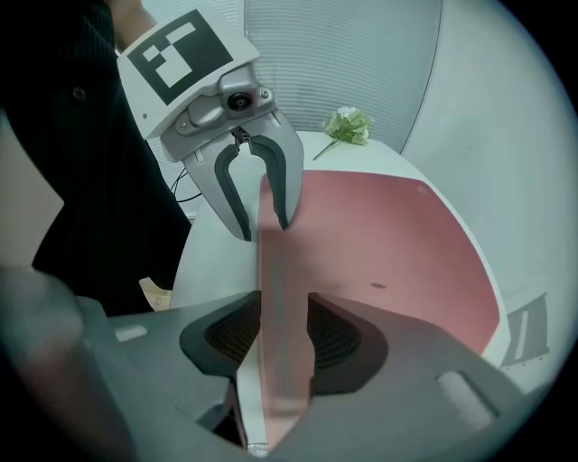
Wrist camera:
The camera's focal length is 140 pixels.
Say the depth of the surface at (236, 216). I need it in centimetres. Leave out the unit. 11.4
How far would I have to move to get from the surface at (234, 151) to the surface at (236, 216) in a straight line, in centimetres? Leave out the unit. 5.4
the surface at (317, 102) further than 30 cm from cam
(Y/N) Y
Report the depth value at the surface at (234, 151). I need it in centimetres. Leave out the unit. 9.8
